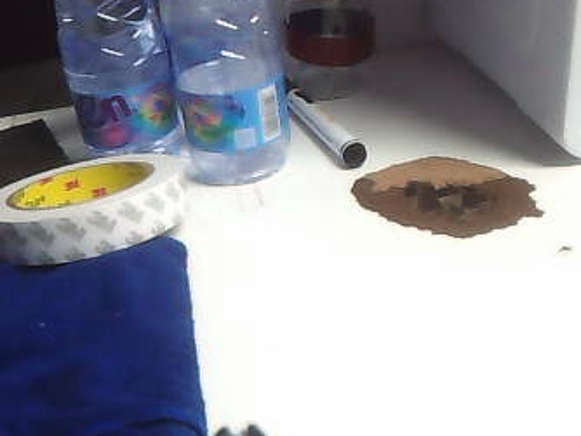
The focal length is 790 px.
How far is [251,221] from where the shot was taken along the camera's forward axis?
0.458m

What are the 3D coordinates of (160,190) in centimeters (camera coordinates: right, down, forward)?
(-7.1, -1.5, 42.6)

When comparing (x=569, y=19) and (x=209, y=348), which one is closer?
(x=209, y=348)

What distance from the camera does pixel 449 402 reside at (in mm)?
317

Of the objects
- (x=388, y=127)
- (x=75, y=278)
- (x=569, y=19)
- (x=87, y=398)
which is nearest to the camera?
(x=87, y=398)

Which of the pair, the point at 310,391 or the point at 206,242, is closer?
the point at 310,391

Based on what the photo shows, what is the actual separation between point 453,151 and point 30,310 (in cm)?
27.6

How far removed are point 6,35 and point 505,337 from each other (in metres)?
2.820

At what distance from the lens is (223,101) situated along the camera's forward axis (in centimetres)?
47.2

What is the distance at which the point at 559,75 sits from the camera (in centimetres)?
45.8

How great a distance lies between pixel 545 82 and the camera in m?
0.478

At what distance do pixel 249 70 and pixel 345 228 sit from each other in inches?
4.45

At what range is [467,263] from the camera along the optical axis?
397mm

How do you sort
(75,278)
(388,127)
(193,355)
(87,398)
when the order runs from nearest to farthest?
1. (87,398)
2. (193,355)
3. (75,278)
4. (388,127)

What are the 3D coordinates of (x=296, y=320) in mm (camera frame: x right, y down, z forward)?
(3, 49, 372)

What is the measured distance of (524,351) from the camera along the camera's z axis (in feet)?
1.105

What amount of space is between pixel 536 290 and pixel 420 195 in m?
0.106

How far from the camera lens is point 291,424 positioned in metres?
0.314

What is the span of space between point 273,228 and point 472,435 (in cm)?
18.3

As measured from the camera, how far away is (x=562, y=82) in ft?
1.488

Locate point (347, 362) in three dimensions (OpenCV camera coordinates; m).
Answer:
(0.025, 0.063, 0.343)

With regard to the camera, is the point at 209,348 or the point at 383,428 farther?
the point at 209,348

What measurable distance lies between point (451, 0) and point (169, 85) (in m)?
0.233
